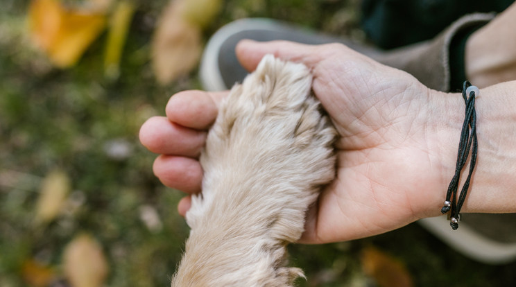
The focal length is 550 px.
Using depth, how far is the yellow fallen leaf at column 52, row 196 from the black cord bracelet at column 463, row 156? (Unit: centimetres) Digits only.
30.3
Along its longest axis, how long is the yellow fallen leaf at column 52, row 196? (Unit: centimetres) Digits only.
4.3
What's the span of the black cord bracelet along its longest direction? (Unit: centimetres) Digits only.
6.7
